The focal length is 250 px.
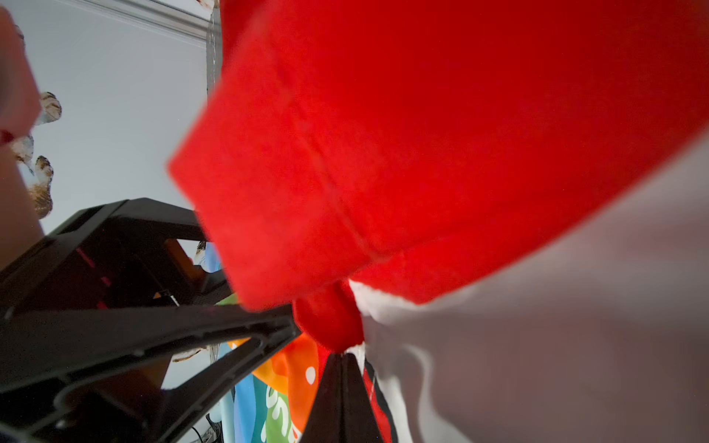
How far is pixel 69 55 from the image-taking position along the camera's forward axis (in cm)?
45.7

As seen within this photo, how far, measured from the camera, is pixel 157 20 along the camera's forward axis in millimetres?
491

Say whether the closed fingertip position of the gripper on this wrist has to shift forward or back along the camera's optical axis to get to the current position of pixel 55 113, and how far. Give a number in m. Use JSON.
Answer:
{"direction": "forward", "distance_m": 0.366}

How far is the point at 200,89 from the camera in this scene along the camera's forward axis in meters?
0.560

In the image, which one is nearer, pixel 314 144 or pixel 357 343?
pixel 314 144

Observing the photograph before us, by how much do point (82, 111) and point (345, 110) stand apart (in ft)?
2.265

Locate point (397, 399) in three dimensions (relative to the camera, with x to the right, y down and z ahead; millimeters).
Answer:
(19, 60, 91)

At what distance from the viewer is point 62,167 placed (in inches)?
18.78

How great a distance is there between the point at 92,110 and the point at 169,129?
0.406 ft

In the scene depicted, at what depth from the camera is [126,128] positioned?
51.2cm

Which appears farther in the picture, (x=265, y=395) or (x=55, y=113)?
(x=55, y=113)

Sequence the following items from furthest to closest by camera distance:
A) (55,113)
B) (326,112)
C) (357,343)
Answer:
(55,113)
(357,343)
(326,112)

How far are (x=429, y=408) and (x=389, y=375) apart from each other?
1.8 cm

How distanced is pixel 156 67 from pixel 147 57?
20 mm

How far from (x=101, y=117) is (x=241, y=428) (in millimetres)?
594

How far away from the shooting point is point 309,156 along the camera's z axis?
1.93 inches

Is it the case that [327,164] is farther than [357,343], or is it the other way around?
[357,343]

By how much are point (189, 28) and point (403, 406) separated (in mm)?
711

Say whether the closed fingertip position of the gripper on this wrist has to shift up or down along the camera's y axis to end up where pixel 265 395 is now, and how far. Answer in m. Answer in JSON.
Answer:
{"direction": "down", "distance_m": 0.092}

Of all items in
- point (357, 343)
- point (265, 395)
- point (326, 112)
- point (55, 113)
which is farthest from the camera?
point (55, 113)

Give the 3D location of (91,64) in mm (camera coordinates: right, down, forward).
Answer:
(-482, -282, 469)

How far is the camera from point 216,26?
44.3cm

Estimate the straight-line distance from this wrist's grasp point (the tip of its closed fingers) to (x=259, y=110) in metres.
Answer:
0.087

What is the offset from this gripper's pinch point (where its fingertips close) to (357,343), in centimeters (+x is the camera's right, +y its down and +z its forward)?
(0.4, -0.3, 0.9)

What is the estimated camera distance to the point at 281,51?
0.046 m

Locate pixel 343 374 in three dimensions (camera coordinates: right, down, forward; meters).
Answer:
(-0.001, 0.043, 0.075)

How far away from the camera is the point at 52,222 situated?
48.1cm
